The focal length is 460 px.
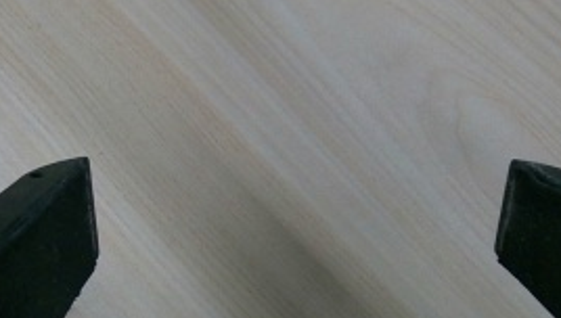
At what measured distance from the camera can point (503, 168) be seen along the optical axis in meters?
0.166

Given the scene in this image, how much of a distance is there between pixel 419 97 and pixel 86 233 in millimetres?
125

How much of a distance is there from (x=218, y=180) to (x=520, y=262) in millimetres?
95

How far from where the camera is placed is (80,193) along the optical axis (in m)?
0.082

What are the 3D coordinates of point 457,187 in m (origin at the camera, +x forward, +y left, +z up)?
(0.163, -0.062, -0.010)

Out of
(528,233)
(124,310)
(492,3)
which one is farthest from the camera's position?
(492,3)

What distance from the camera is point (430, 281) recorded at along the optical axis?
15.8 cm

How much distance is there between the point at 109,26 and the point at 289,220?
0.315 ft

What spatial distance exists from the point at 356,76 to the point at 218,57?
0.051 m

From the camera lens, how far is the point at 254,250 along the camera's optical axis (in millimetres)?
155

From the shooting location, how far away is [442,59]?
0.170m

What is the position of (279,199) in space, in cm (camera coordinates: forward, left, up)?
(15.8, 0.1, -1.4)

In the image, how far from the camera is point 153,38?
0.535 feet

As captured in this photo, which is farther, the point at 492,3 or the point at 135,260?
the point at 492,3

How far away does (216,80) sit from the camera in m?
0.163

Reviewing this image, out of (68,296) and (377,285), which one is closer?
(68,296)

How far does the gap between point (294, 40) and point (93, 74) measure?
0.242 feet

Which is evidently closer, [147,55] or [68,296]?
[68,296]

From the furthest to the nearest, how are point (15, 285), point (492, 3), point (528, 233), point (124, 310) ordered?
point (492, 3) → point (124, 310) → point (528, 233) → point (15, 285)

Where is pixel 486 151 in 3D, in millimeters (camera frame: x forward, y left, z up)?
(166, -73, 3)

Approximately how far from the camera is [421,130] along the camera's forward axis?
0.165 m

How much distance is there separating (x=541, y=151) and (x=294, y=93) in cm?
9.1

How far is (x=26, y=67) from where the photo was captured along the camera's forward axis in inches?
6.22
